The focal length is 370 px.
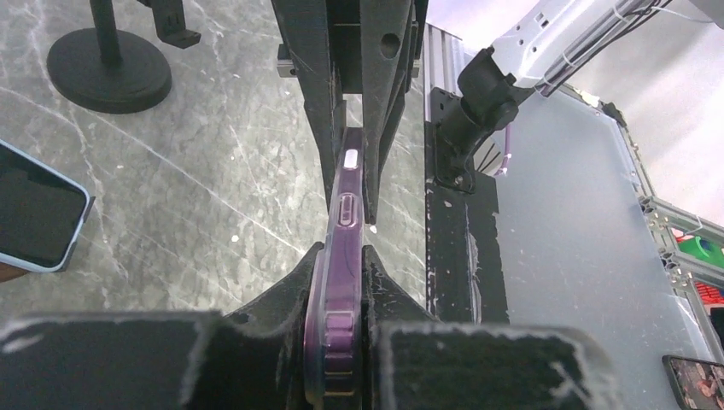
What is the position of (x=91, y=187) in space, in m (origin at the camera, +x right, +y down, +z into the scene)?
(-0.251, -0.019, 0.341)

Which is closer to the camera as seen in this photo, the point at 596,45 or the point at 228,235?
the point at 228,235

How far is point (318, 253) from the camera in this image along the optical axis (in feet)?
0.382

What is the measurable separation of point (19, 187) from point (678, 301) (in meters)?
0.888

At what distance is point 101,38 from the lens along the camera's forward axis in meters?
0.361

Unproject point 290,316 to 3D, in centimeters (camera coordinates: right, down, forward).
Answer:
(-1.5, 2.3, 7.7)

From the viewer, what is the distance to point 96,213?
0.332 m

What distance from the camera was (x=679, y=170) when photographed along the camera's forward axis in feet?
4.052

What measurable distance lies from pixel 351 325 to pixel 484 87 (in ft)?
1.486

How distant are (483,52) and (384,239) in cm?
27.0

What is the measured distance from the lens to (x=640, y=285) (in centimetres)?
60.5

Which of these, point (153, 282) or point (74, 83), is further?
point (74, 83)

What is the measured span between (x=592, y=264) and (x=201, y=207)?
57.3 cm

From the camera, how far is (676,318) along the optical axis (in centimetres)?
60.1

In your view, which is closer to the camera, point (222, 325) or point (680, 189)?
point (222, 325)

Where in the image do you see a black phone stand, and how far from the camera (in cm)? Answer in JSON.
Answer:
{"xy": [107, 64], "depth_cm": 38.5}

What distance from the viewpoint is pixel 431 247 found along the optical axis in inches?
18.25

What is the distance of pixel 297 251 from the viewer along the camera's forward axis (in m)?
0.394
